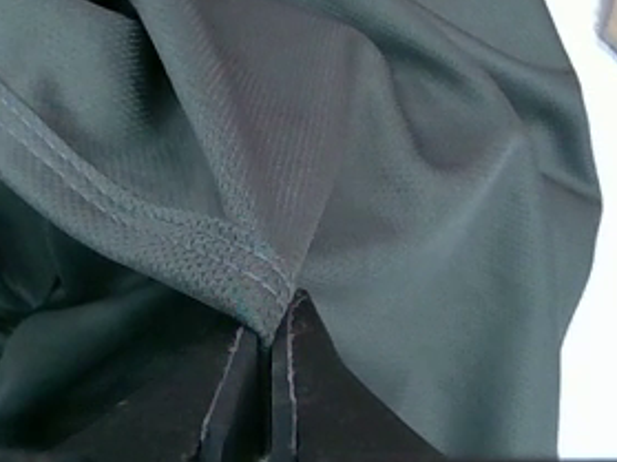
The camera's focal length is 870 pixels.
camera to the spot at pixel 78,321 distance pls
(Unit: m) 0.208
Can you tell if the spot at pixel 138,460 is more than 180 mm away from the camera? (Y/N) N
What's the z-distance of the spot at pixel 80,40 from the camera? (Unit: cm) 16.3
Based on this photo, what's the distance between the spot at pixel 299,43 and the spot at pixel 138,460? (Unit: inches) 5.3
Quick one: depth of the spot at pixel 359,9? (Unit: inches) 8.7
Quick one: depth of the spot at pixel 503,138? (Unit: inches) 8.2
